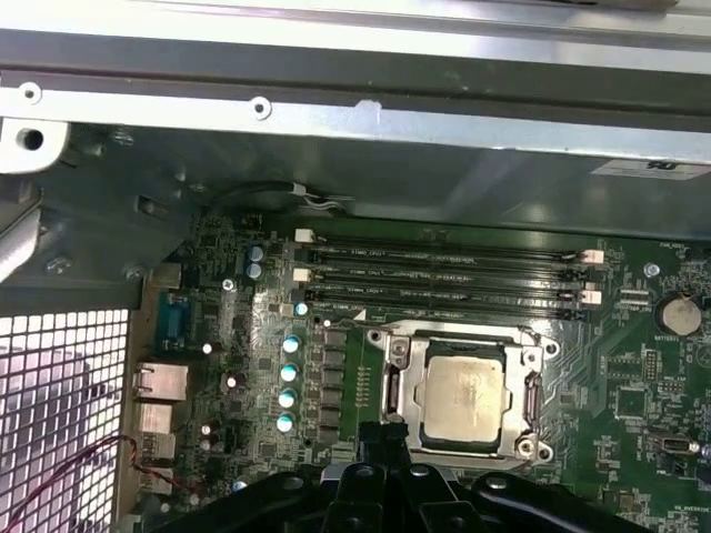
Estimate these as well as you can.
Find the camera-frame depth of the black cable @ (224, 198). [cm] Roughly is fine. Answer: 21 cm
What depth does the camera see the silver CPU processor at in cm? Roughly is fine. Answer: 23 cm
